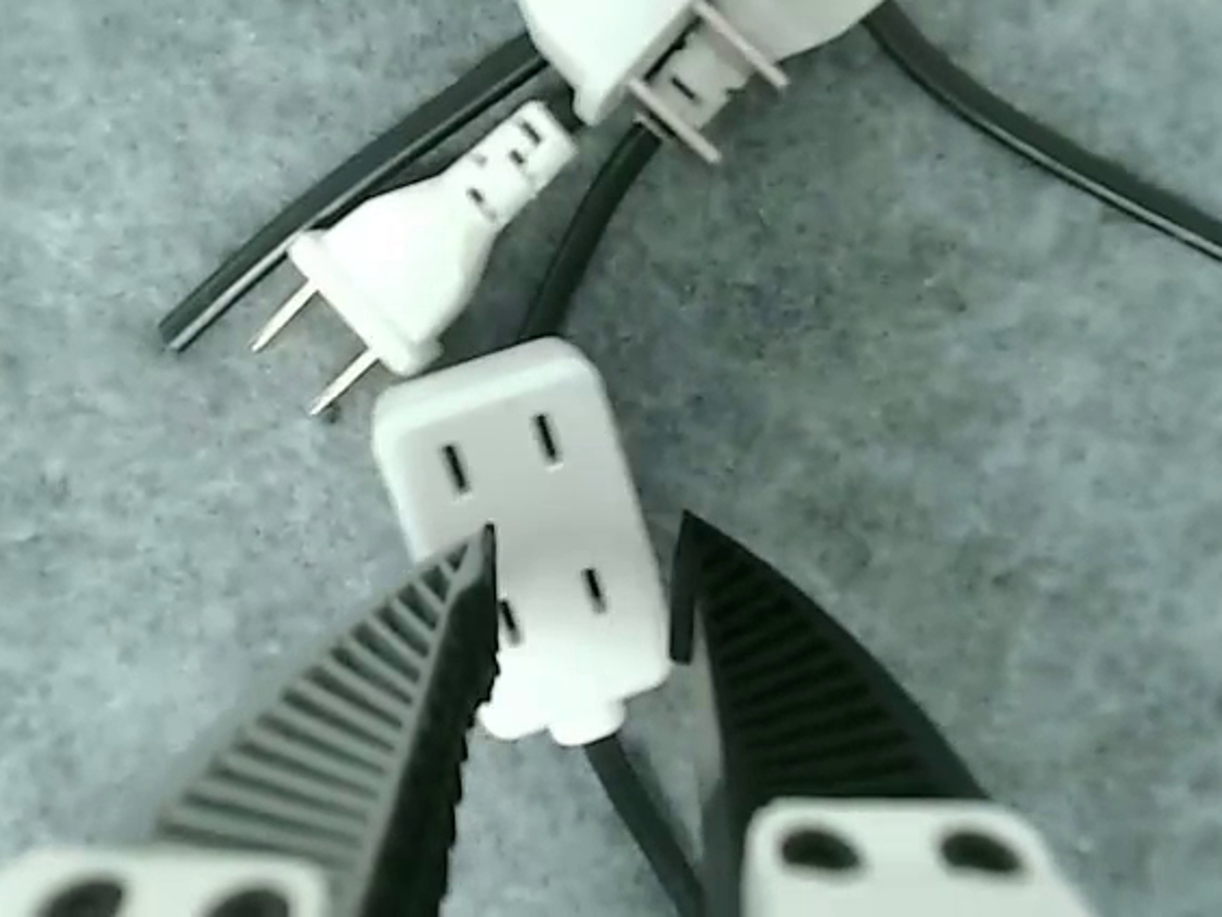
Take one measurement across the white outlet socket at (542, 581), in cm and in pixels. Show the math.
True size ≈ 5.1 cm
Opposite edges: (469, 363), (595, 739)
Size in pixels = sqrt((595 - 469)^2 + (739 - 363)^2) = 397 px
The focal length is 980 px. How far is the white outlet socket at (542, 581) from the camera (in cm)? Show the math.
Depth = focal length * true size / size in pixels = 980 * 5.1 / 397 = 12.6 cm
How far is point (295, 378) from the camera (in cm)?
14.5
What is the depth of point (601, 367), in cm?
14.5
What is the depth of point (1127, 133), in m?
0.142
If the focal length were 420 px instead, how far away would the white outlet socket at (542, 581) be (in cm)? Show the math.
Depth = focal length * true size / size in pixels = 420 * 5.1 / 397 = 5.4 cm
